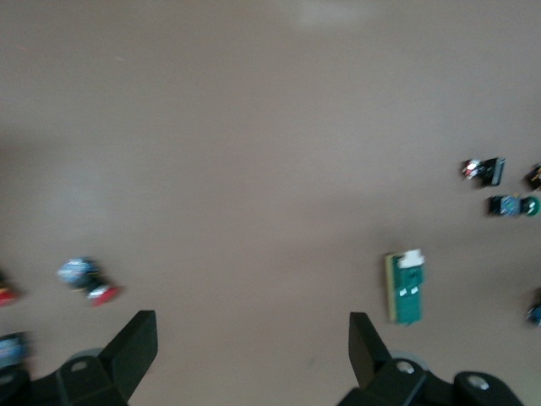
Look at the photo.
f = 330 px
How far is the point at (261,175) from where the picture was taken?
558 mm.
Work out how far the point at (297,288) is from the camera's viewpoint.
574 mm.
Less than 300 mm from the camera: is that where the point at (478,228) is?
No.
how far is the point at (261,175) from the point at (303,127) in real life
112 mm.
